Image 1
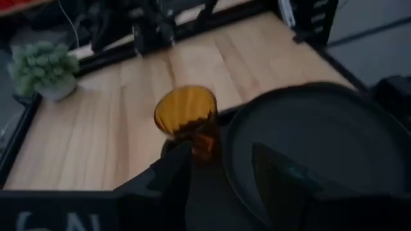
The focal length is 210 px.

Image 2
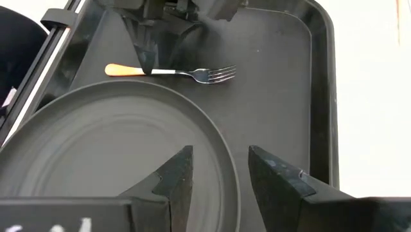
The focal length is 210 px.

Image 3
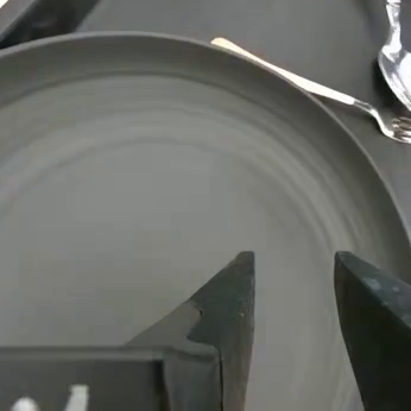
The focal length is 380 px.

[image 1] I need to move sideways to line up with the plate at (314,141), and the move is 15.8 cm right.
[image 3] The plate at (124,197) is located 11.0 cm from the end effector's fingertips.
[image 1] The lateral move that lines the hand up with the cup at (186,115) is 4.3 cm left.
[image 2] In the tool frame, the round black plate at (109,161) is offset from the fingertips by 12.0 cm left, 7.6 cm down and 10.9 cm forward.
